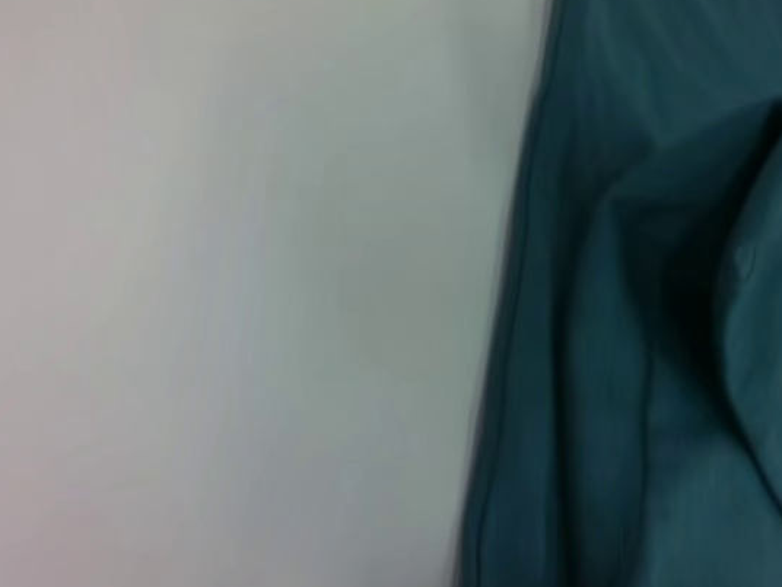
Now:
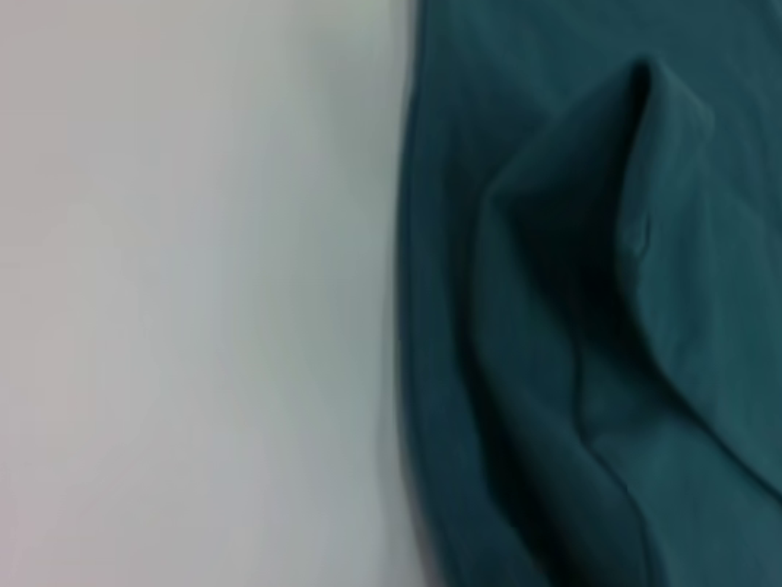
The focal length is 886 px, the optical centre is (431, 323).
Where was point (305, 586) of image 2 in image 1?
[404, 516]
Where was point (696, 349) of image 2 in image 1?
[761, 378]
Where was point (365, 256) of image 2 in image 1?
[485, 229]
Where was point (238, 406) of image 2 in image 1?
[368, 339]
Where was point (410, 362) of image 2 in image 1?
[510, 335]
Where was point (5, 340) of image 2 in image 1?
[189, 232]
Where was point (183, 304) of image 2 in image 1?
[334, 235]
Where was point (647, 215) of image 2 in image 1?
[758, 242]
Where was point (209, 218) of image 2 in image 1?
[363, 162]
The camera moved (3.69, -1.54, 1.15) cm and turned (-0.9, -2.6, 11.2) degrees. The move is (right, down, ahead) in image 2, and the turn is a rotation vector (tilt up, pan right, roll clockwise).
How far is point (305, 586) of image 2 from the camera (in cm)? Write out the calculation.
Match in image 1: (404, 516)
Lens distortion: small
Corrected for the turn = (404, 516) rotated by (0.9, 2.6, -11.2) degrees = (481, 499)
Parallax in x = 481 - 305 = 176 px
Pixels from centre = 481 - 431 = 50 px
Depth = (focal length · move right - pixels from centre · move ahead) / parallax = (886 · 3.69 - 50 · 1.15) / 176 = (3269.34 - 57.5) / 176 = 3211.84 / 176 = 18.2 cm
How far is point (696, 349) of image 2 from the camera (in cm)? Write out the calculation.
Match in image 1: (761, 378)
Lens distortion: small
Corrected for the turn = (761, 378) rotated by (0.9, 2.6, -11.2) degrees = (810, 295)
Parallax in x = 810 - 696 = 114 px
Pixels from centre = 810 - 431 = 379 px
Depth = (focal length · move right - pixels from centre · move ahead) / parallax = (886 · 3.69 - 379 · 1.15) / 114 = (3269.34 - 435.85) / 114 = 2833.49 / 114 = 24.9 cm
